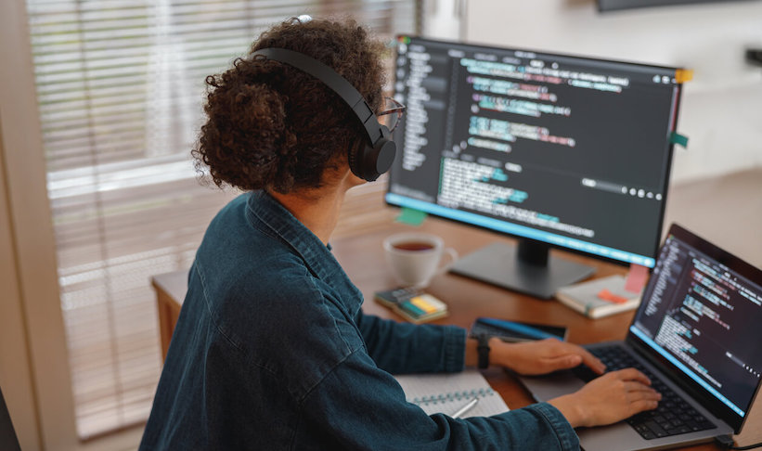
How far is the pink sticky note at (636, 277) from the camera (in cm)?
146.2
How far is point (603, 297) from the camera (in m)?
1.523
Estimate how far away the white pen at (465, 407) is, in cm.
119.5
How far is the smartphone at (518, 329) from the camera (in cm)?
141.3
